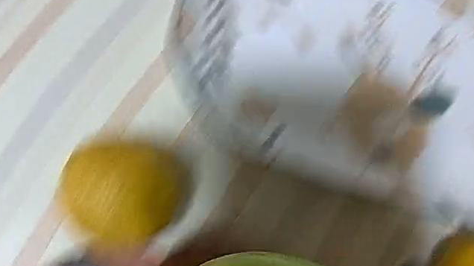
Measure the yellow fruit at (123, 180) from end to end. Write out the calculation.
True span ≈ 4.7 cm
Endpoints: (113, 245), (130, 141)
Span in the image = √((130 - 113)² + (245 - 141)²) = 105 px
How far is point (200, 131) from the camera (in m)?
0.254
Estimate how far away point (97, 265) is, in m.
0.228
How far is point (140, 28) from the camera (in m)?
0.252
